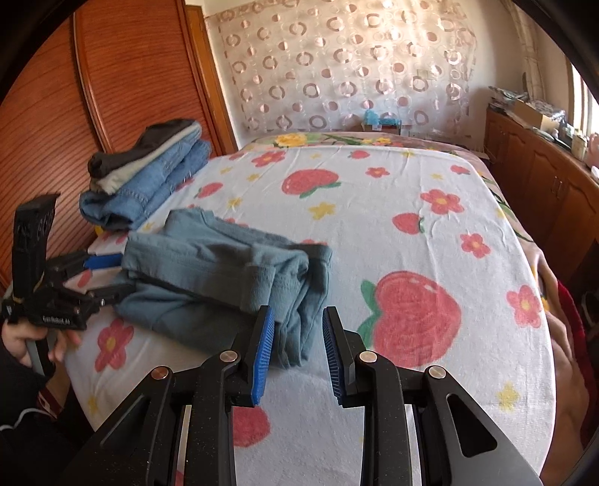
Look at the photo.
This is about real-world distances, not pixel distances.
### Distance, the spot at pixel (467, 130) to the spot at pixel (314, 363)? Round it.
211 cm

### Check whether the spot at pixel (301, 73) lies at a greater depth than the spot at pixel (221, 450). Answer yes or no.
yes

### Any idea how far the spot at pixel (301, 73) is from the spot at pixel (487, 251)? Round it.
200 cm

